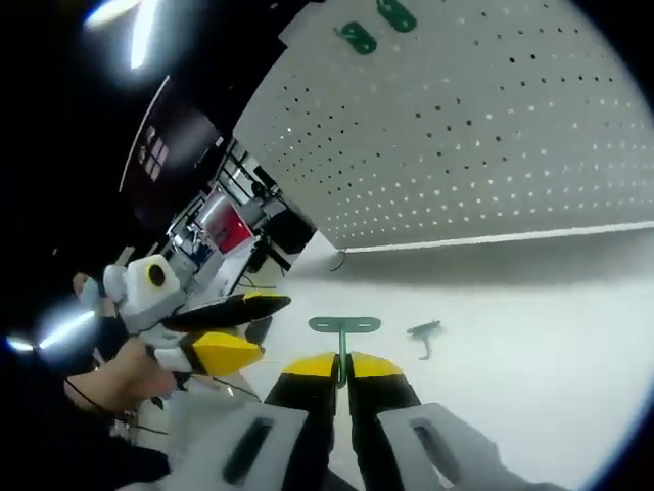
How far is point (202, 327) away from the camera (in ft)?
0.574

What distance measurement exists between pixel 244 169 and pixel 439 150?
5650mm

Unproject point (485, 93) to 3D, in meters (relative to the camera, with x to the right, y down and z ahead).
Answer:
(0.142, -0.153, 0.131)

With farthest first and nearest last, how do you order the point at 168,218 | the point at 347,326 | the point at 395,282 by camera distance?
the point at 168,218 > the point at 395,282 > the point at 347,326

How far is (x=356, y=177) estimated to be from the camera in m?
0.315

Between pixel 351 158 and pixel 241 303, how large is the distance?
0.778 feet

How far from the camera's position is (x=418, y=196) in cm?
28.5

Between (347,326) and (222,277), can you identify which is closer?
(347,326)

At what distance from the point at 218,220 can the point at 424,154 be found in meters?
0.788

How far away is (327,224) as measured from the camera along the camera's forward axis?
459 mm

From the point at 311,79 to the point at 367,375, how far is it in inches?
11.87

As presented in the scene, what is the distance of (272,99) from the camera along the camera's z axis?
255mm

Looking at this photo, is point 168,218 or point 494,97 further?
point 168,218

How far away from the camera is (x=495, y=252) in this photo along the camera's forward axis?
0.823 ft

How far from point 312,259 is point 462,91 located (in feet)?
1.749

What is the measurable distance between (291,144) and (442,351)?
0.370 m

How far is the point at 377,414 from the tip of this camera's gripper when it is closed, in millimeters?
75

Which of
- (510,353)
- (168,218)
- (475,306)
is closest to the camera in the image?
(510,353)

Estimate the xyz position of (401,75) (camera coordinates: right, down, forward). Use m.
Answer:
(0.063, -0.182, 0.162)

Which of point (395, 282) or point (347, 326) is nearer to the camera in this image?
point (347, 326)

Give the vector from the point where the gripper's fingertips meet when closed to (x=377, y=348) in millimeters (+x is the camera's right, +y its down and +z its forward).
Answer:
(41, 80, 150)

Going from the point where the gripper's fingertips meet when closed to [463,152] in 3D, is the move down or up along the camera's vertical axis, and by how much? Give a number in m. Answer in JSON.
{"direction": "up", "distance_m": 0.167}

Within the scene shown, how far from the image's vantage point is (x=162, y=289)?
15.9 cm

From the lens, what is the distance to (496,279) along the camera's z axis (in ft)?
0.740

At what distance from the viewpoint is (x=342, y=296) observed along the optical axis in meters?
0.408

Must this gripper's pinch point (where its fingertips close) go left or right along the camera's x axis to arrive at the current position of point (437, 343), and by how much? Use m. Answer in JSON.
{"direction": "right", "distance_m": 0.107}

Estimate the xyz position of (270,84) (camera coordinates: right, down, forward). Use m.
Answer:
(-0.101, -0.242, 0.232)
